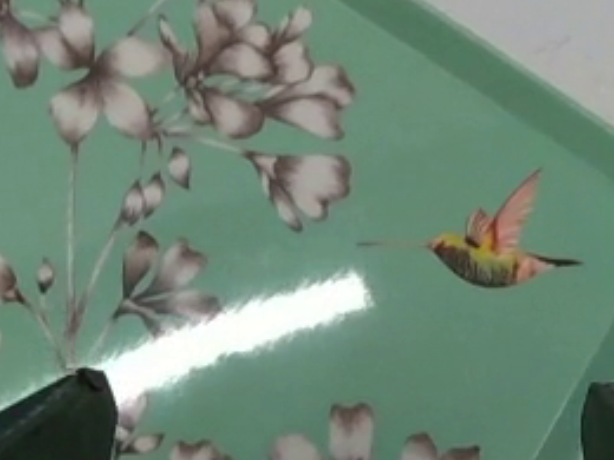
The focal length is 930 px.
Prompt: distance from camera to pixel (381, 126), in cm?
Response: About 35.0 cm

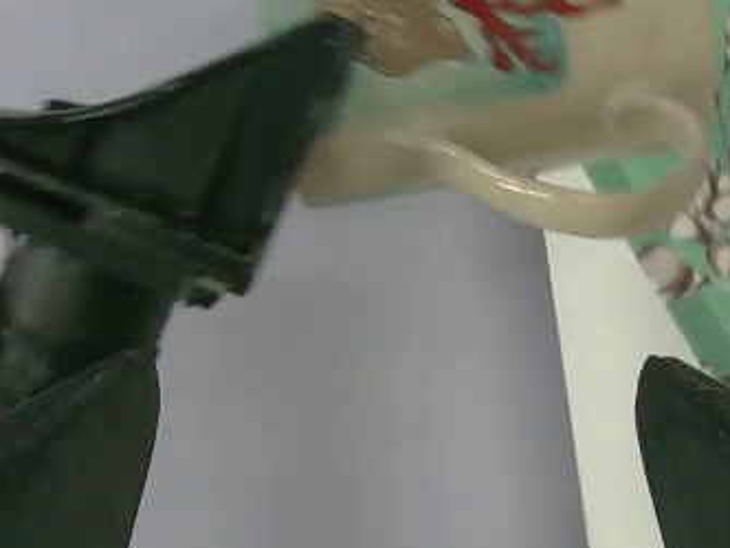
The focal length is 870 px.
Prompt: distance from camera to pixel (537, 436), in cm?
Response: About 64.9 cm

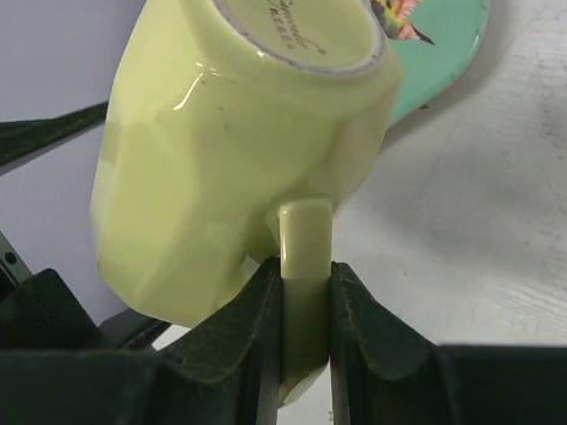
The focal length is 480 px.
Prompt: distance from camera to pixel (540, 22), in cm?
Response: About 22.0 cm

